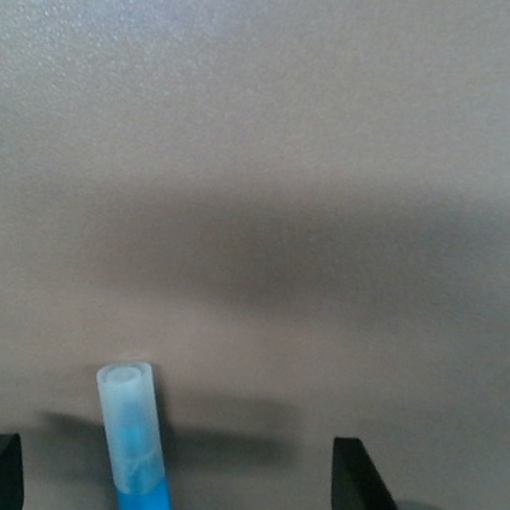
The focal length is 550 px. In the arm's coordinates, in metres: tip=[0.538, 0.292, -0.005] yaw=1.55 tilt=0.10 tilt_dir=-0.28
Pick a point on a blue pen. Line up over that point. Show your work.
Blue pen: pixel (139, 478)
Spot straight below the gripper: (183, 449)
Gap right in the picture ≈ -0.013 m
Gap up in the picture ≈ -0.003 m
Picture right, in the arm's axes = (cos(yaw), sin(yaw)) = (cos(1.55), sin(1.55)) = (0.021, 1.000)
Picture up, in the arm's axes = (-sin(yaw), cos(yaw)) = (-1.000, 0.021)
Move = gap right × picture right + gap up × picture up = -0.013 × (0.021, 1.000) + (-0.003) × (-1.000, 0.021) = (0.003, -0.013) m
Goal = tip + move = (0.538, 0.292) + (0.003, -0.013) = (0.541, 0.279) m
Length of the move = √(0.003² + (-0.013)²) = 0.013 m
Already lined up (within 0.02 m)? 0.013 < 0.02, so yes
